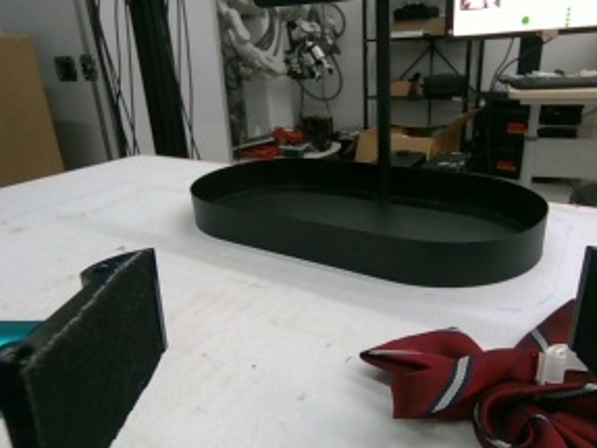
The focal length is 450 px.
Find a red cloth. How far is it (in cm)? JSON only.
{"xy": [552, 428], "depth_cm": 14.8}
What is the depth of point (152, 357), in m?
0.09
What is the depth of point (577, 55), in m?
2.55
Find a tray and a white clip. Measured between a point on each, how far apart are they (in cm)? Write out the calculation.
Tray: at (427, 228), depth ≈ 35.7 cm
White clip: at (558, 359), depth ≈ 16.9 cm
Offset across the image ≈ 5.8 cm
Depth offset = 35.7 − 16.9 = 18.8 cm
Total distance = √(offset across the image² + depth offset²) = √(5.8² + 18.8²) = 19.7 cm
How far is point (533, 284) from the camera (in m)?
0.27
